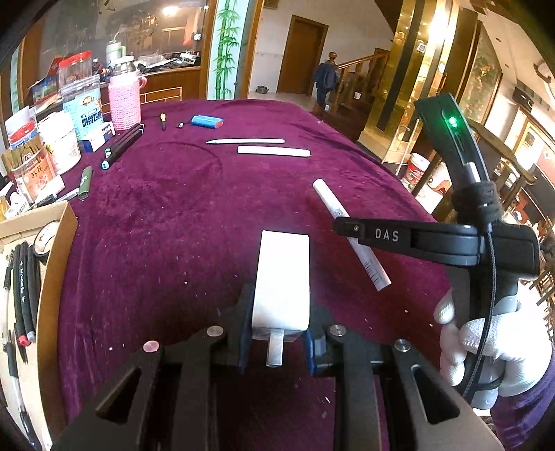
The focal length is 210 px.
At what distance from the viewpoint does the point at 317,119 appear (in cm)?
55.2

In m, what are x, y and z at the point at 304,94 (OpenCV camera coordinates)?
(0.658, -3.266, 4.236)

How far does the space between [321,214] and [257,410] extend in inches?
8.78

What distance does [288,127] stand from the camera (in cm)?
46.7

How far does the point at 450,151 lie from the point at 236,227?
20.4 cm

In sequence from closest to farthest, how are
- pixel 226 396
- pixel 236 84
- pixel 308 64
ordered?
pixel 226 396 → pixel 236 84 → pixel 308 64

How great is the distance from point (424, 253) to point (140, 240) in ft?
0.783

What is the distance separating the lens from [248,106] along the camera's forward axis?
22.07 inches

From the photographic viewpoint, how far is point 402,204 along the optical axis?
318 mm

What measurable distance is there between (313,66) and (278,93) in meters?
1.124

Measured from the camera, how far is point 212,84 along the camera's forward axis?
1.052m

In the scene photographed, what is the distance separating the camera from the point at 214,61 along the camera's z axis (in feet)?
3.064

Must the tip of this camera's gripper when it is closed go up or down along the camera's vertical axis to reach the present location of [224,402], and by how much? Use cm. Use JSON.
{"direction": "down", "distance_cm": 8.3}

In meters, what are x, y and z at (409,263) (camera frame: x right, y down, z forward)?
(0.168, 0.038, 0.229)

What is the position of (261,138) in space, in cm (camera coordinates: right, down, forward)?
(-2.8, -18.4, 38.5)

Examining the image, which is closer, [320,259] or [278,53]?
[320,259]

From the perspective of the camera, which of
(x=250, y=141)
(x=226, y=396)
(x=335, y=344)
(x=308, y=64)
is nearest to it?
(x=335, y=344)

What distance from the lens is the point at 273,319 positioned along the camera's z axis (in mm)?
83

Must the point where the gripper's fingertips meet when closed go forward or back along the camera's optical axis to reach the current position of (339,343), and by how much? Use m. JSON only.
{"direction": "back", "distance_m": 0.059}

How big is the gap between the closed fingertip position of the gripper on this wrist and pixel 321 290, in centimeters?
7.5

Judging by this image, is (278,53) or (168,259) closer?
(168,259)

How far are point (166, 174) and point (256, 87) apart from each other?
4637 millimetres

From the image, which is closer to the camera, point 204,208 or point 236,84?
point 204,208

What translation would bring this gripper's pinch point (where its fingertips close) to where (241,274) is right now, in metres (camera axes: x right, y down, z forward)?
(-0.030, 0.002, 0.057)

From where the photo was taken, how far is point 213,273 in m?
0.183

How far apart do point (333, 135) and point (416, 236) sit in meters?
0.449

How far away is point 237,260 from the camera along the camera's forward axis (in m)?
0.197
